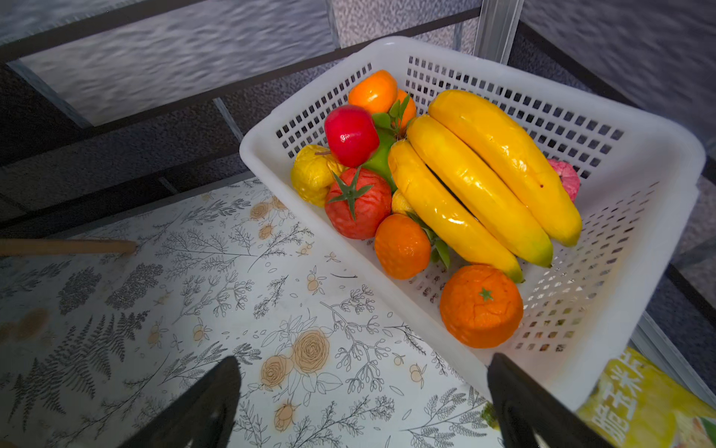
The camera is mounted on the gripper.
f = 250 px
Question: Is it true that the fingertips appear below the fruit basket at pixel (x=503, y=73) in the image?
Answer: Yes.

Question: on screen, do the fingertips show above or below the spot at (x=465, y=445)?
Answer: The fingertips appear above the spot at (x=465, y=445) in the photo.

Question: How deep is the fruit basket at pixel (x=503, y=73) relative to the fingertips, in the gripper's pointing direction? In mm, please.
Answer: Still 251 mm.

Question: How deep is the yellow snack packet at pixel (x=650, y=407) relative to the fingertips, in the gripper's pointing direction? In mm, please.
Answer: Still 34 mm.

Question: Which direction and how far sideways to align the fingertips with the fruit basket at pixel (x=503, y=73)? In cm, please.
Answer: 15.2 cm right, roughly.

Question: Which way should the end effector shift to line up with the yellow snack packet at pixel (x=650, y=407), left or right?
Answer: My answer: right.

